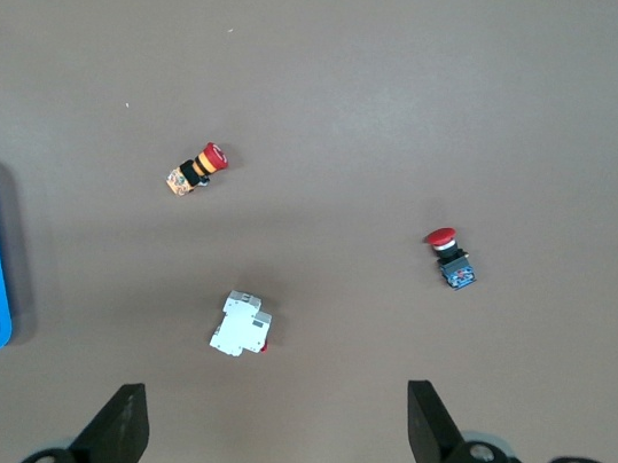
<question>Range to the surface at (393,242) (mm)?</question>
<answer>608</answer>
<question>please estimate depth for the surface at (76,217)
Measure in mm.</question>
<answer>604</answer>
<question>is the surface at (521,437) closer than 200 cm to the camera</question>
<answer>yes</answer>
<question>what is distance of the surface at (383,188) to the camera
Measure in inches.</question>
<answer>23.5</answer>
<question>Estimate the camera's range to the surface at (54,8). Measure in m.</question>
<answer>0.558</answer>
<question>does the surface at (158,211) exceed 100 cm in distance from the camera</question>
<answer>no</answer>
